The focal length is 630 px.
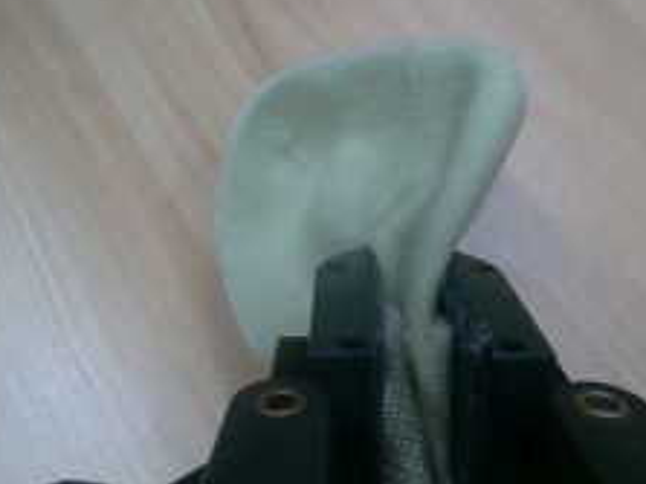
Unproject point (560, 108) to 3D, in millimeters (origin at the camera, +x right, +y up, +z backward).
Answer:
(59, 33, -156)

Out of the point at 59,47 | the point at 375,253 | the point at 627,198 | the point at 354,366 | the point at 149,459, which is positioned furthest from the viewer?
the point at 59,47

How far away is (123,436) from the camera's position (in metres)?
0.119

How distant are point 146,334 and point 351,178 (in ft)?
0.188

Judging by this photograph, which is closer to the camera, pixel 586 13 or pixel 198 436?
pixel 198 436

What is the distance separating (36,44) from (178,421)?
10.6 cm

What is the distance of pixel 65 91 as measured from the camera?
15.8 centimetres

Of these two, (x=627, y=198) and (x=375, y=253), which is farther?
(x=627, y=198)

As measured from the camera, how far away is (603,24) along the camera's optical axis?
0.556 ft

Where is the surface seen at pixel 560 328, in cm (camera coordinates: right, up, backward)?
(5.0, -1.8, -12.9)

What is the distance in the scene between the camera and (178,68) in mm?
162

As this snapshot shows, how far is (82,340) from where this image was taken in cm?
12.8

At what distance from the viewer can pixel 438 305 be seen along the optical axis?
89 mm

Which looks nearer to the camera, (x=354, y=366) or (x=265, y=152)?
(x=354, y=366)

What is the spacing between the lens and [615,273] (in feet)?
0.444

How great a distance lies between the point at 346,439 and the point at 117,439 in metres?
0.065

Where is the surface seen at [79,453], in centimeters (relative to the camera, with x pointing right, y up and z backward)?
(-4.6, -4.0, -11.8)

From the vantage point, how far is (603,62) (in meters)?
0.164

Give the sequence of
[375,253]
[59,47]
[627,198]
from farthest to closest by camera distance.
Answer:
1. [59,47]
2. [627,198]
3. [375,253]

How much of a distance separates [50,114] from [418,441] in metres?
0.123

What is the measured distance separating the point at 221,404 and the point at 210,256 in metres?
0.033

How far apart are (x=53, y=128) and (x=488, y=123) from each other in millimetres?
108

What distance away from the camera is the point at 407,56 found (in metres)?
0.099
